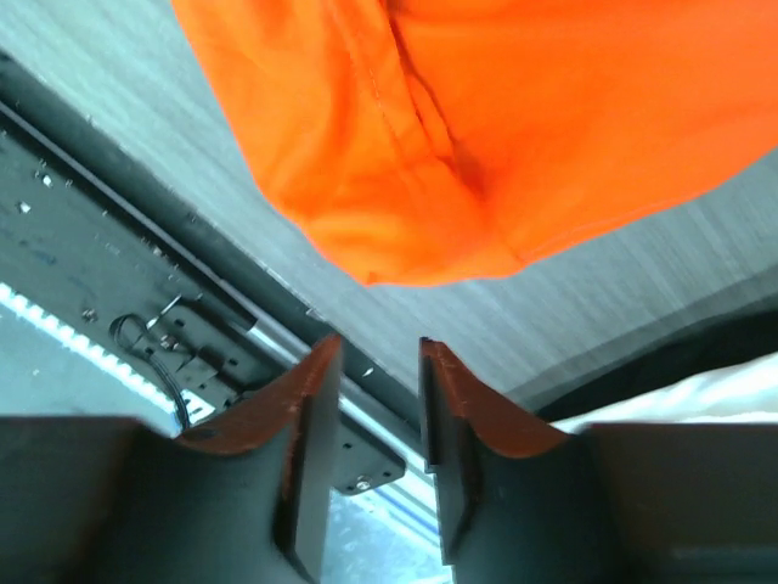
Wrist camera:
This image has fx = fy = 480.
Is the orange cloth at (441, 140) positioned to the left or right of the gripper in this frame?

right

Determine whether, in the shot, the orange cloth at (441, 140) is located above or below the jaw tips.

above

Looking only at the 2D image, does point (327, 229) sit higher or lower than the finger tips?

higher

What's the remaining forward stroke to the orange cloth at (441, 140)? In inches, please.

3.5 inches

